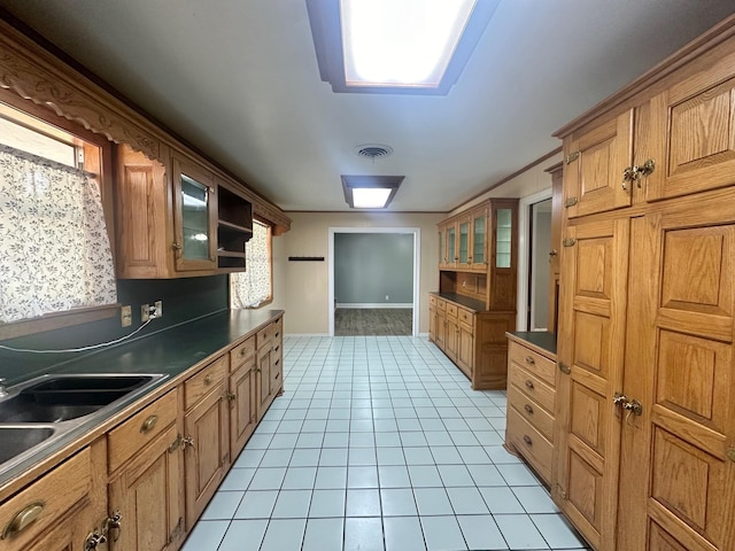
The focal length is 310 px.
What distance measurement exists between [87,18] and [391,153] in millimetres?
1937

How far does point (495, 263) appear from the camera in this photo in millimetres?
3453

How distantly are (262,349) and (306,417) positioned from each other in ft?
2.43

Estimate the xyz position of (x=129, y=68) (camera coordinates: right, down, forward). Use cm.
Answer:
(-116, -101, 151)

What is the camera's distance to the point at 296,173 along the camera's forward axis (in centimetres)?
330

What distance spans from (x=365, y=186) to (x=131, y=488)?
300 cm

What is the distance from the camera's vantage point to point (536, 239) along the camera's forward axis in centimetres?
343

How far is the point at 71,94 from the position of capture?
119cm

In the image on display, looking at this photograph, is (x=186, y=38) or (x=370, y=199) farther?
(x=370, y=199)

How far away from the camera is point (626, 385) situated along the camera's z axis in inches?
48.9

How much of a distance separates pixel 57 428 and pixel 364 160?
2.59m

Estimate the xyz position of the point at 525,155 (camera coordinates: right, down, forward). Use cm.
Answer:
(139, -105, 274)

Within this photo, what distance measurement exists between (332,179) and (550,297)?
2466 mm

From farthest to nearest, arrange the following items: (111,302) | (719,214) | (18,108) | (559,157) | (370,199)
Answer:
(370,199)
(559,157)
(111,302)
(18,108)
(719,214)

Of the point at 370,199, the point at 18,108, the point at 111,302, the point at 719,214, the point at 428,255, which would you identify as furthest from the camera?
the point at 428,255

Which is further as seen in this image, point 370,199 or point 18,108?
point 370,199

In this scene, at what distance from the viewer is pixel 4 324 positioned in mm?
1221

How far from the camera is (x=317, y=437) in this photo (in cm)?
245

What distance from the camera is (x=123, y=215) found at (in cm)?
178

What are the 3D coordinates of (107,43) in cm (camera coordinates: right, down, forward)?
(-112, -100, 134)

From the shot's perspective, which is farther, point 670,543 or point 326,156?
point 326,156

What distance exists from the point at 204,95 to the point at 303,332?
181 inches

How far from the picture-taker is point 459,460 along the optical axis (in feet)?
7.13
